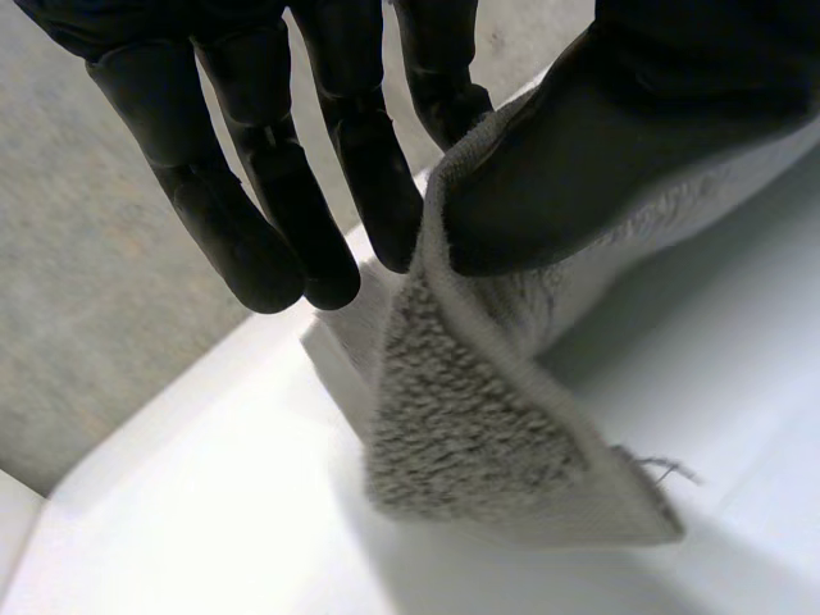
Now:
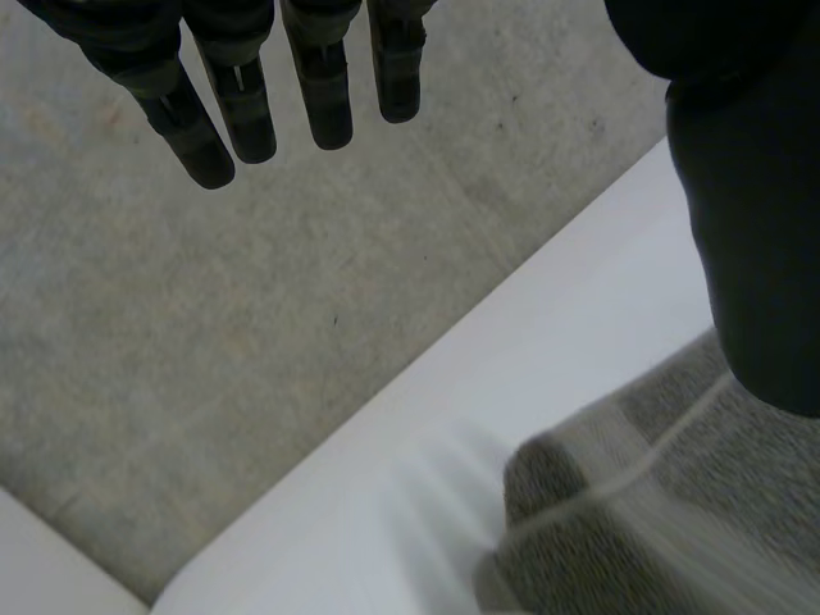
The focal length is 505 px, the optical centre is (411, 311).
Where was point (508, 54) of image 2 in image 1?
out of view
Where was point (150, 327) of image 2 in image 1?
[28, 217]
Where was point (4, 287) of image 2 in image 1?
out of view
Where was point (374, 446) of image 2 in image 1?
[269, 335]
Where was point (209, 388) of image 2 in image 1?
[100, 284]
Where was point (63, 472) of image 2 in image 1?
out of view
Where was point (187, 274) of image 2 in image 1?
[68, 163]
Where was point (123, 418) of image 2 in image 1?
[4, 312]
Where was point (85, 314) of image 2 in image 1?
out of view
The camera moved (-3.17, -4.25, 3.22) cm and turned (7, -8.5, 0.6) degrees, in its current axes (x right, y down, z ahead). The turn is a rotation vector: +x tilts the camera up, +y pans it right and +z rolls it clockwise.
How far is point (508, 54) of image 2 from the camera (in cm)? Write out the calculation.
Same point in image 1: out of view, so can't triangulate
Estimated depth ≈ 60.9 cm
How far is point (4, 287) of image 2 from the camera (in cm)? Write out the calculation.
Same point in image 1: out of view, so can't triangulate
Estimated depth ≈ 48.4 cm
